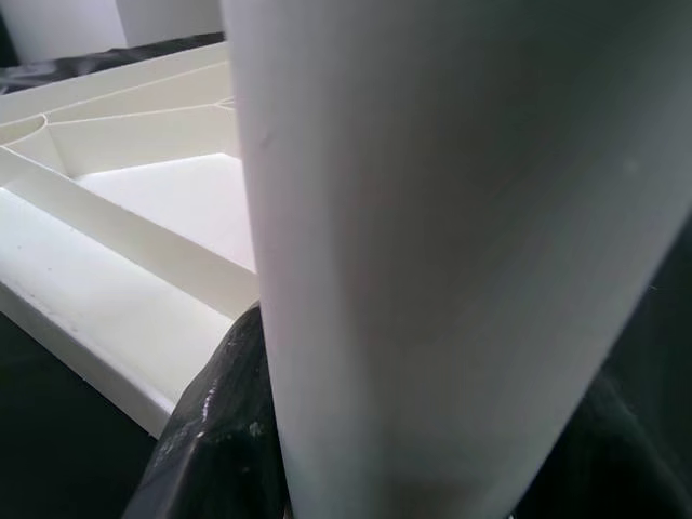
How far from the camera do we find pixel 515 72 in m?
0.04

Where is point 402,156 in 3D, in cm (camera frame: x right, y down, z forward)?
(0.6, -1.0, 4.6)

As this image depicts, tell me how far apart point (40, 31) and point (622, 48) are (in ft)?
3.13

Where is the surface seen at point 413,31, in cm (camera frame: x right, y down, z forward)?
(0.6, -2.0, 4.0)

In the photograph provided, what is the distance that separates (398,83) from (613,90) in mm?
21

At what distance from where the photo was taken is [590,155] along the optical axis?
0.05m

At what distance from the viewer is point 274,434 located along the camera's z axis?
2.39 inches

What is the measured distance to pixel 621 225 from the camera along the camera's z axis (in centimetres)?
5.1

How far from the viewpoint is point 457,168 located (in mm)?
46

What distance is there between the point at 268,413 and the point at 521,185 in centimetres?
4.4

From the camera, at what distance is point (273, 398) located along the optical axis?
62 mm

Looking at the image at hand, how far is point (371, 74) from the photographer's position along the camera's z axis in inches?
1.72

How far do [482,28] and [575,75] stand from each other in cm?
1.0

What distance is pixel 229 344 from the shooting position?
0.07 metres

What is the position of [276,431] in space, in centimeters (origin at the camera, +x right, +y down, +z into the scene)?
(-1.0, 2.5, 6.2)

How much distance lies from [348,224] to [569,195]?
0.02 meters

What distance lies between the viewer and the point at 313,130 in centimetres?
5.0
